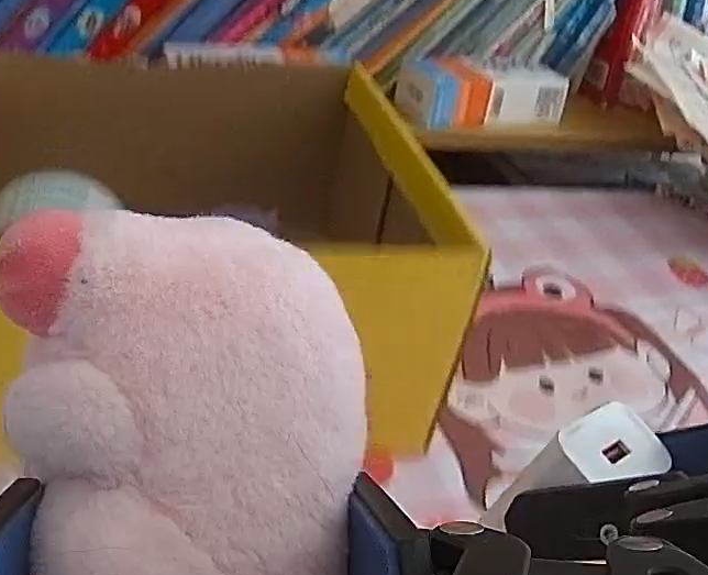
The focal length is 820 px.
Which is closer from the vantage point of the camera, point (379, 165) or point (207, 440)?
point (207, 440)

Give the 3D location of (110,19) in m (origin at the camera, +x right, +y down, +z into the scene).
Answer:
(-0.174, -0.200, 0.563)

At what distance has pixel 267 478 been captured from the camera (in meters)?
0.126

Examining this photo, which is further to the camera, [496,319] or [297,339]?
[496,319]

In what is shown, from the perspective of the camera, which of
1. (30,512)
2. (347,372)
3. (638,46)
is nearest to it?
(30,512)

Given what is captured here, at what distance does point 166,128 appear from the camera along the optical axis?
1.590ft

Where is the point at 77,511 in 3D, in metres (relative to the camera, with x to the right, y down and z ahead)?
(-0.042, 0.035, 0.119)

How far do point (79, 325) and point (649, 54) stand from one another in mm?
692

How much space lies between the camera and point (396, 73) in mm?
659

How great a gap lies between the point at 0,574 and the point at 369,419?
0.278 metres

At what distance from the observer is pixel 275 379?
0.428 feet

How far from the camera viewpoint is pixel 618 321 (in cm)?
53.5

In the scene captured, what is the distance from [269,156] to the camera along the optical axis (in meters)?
0.514

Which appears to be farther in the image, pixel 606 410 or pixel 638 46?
pixel 638 46

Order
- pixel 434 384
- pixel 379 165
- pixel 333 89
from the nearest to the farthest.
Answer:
pixel 434 384 → pixel 379 165 → pixel 333 89

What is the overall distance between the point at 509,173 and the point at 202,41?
343 millimetres

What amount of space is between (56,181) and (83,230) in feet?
0.909

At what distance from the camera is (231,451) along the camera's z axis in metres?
0.125

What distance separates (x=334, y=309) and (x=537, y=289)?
0.424 metres

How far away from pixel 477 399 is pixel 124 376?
33.9 cm

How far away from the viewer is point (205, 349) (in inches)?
5.05

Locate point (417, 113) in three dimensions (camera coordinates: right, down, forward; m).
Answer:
(0.052, -0.137, 0.642)

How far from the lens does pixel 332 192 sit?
0.539m
